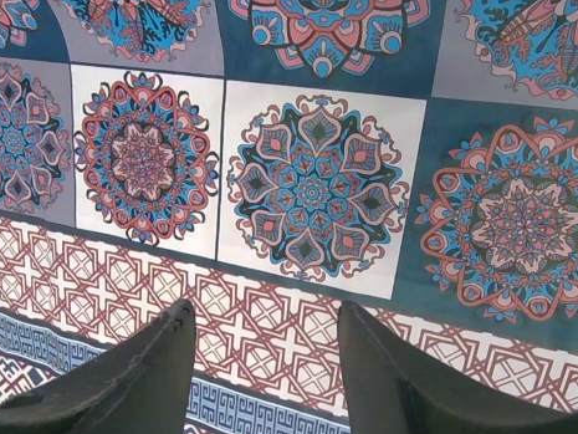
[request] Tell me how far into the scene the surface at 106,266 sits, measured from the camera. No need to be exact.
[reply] 35 centimeters
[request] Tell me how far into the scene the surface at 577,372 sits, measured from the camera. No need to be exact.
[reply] 26 centimeters
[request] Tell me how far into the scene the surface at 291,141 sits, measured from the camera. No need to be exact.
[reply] 28 centimeters
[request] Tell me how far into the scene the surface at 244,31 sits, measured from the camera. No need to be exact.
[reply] 28 centimeters
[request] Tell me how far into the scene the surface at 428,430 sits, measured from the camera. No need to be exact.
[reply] 6 centimeters
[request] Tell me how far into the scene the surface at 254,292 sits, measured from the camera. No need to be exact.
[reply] 32 centimeters
